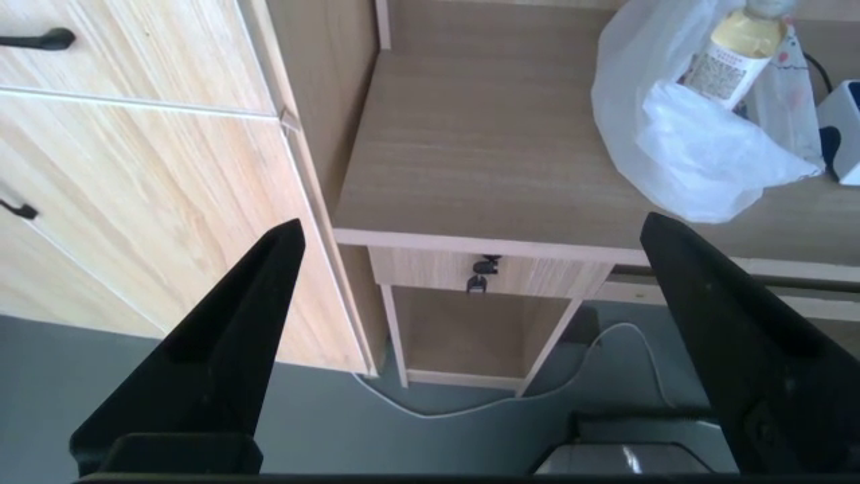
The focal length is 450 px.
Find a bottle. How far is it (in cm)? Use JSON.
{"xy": [747, 35], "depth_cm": 44.9}
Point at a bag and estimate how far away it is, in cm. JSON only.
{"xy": [700, 156], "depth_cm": 42.1}
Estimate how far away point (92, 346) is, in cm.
120.8
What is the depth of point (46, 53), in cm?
39.6
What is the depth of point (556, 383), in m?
1.117
